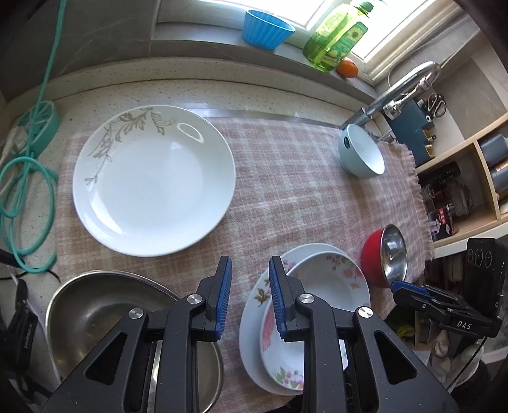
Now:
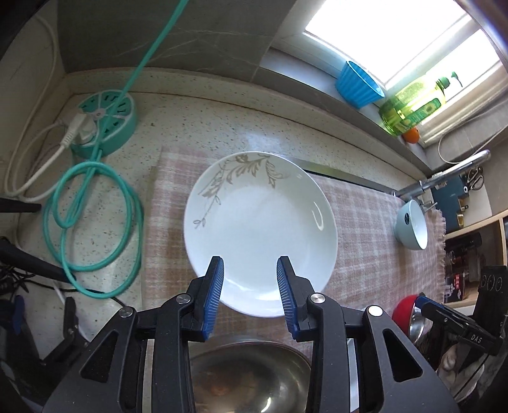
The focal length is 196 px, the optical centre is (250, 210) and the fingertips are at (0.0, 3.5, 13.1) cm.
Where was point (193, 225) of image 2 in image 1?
[84, 182]
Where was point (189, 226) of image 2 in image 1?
[78, 183]
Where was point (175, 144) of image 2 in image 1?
[83, 127]
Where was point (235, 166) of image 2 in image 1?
[122, 125]
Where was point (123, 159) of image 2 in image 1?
[50, 153]
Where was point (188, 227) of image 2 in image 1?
[78, 184]
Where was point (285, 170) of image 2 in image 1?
[172, 115]
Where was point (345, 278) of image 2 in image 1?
[267, 213]
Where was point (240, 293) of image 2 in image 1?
[130, 234]
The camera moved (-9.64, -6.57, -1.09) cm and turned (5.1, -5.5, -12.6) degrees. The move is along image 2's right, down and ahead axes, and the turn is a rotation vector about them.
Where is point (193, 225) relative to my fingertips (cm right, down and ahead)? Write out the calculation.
In image 1: (84, 182)
Lens distortion: too large to triangulate
Depth ≈ 17.5 cm
Right of the camera ≈ -5.3 cm
Down from the camera ≈ 1.4 cm
From the fingertips = (right, down, depth) − fingertips = (-5.3, 1.4, 17.5) − (0.0, 3.5, 13.1) = (-5.3, -2.1, 4.4) cm
Between the fingers? no
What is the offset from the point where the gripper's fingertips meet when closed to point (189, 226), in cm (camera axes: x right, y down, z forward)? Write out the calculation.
In image 1: (78, 183)
Lens distortion: too large to triangulate
Depth ≈ 16.8 cm
Right of the camera ≈ -5.5 cm
Down from the camera ≈ 1.4 cm
From the fingertips = (right, down, depth) − fingertips = (-5.5, 1.4, 16.8) − (0.0, 3.5, 13.1) = (-5.5, -2.1, 3.7) cm
Between the fingers? no
